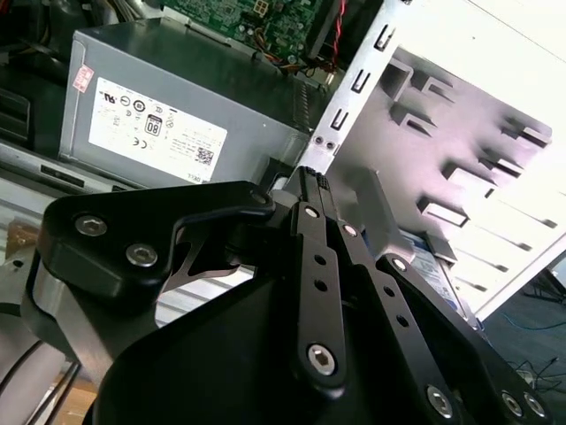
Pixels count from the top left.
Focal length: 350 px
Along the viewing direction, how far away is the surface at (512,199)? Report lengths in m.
0.403 m.

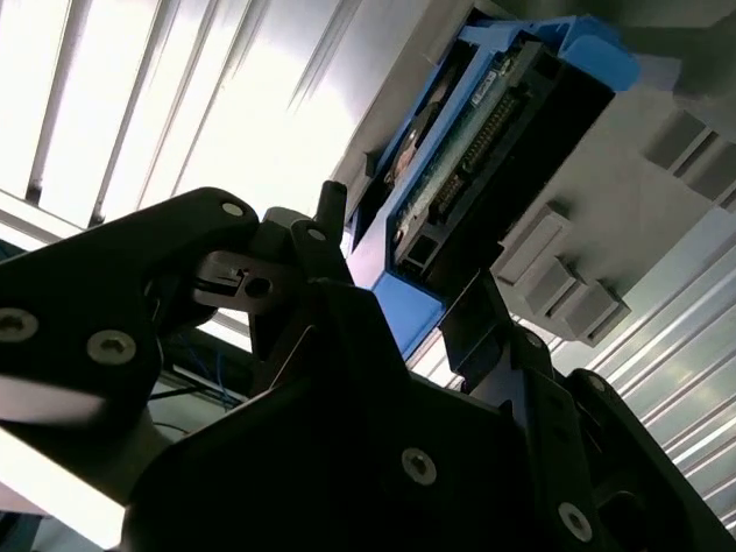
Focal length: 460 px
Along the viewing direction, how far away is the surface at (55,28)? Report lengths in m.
0.239 m.

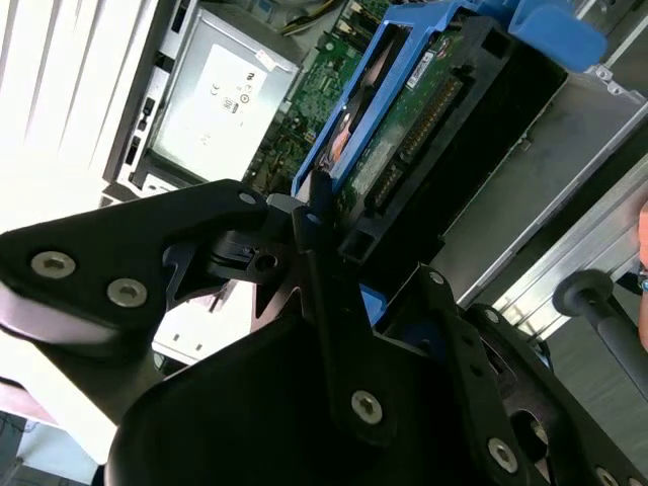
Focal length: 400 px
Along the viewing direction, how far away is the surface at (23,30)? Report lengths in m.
0.429 m.

